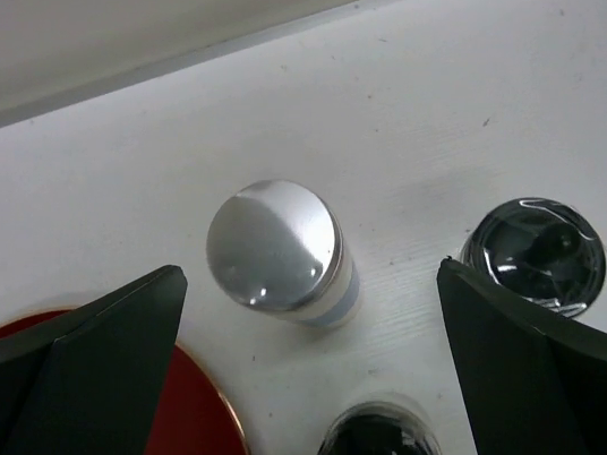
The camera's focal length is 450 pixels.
- the point at column 220, row 257 z-depth: 8 inches
- nearer to lens (the point at column 119, row 41 / the point at column 461, row 327): the point at column 461, row 327
- the point at column 207, row 179 depth (from camera): 15 inches
- nearest to cam (the point at column 273, row 301|the point at column 169, row 259): the point at column 273, row 301
- distance from camera to the point at column 94, row 422: 4 inches
- dist the point at column 273, row 301 to the point at column 94, row 422: 4 inches
